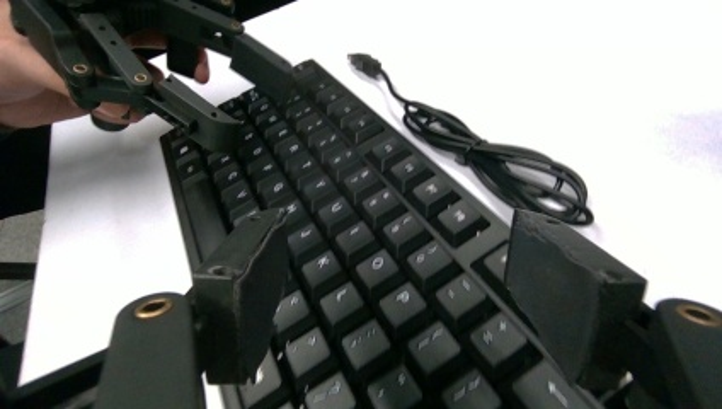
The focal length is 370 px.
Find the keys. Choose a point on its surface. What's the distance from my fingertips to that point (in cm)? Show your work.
Where the fingertips would meet: at (389, 226), depth ≈ 11.2 cm
Keys: at (378, 203), depth ≈ 17.0 cm
Forward = object depth - fingertip depth = 17.0 - 11.2 = 5.8 cm
Right of the fingertips ≈ 0.0 cm
Down from the fingertips ≈ -0.7 cm
Distance = sqrt(forward^2 + right^2 + down^2) = sqrt(5.8^2 + 0.0^2 + (-0.7)^2) = 5.8 cm
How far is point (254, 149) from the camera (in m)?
0.22
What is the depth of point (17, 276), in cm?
106.4
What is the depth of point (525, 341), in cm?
11.8
